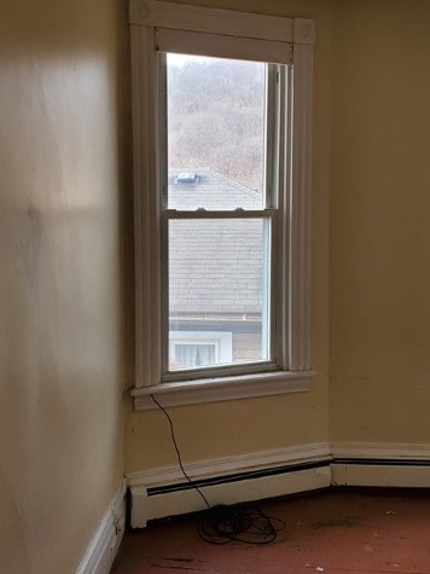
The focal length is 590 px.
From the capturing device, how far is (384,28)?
2659mm

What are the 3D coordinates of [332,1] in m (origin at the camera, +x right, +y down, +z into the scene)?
(0.54, -1.31, 2.63)

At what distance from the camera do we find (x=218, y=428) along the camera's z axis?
2.67 meters

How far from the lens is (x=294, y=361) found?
9.03ft

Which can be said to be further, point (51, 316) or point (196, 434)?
point (196, 434)

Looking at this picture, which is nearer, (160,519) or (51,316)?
(51,316)

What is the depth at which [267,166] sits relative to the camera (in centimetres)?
262

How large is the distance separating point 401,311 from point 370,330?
0.17 m

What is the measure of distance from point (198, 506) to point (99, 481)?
0.67 metres

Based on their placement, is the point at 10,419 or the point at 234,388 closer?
the point at 10,419

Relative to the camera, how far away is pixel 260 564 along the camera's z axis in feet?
7.61

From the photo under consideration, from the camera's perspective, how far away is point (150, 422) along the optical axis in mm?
2564

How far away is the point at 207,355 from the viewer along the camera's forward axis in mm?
2654

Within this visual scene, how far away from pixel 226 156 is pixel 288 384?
1.09 meters

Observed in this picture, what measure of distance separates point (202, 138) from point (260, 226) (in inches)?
18.9

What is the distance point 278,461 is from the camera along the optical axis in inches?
110

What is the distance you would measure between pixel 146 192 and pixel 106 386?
2.58 feet

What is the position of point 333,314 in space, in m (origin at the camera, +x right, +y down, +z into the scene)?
(0.57, 0.13, 2.83)

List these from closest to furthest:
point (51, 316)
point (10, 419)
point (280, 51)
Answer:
1. point (10, 419)
2. point (51, 316)
3. point (280, 51)

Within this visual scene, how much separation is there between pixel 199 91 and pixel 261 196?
0.54m

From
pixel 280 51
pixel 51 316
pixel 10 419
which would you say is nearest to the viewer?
pixel 10 419

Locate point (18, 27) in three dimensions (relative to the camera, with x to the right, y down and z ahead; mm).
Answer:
(-461, -610, 1334)

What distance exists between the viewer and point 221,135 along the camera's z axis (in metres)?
2.52
